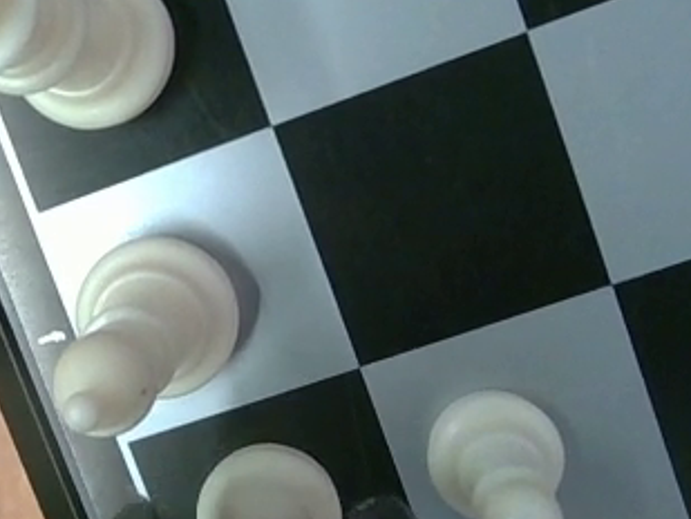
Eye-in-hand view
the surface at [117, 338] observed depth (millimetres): 80
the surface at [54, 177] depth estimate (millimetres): 107
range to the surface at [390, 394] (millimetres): 110
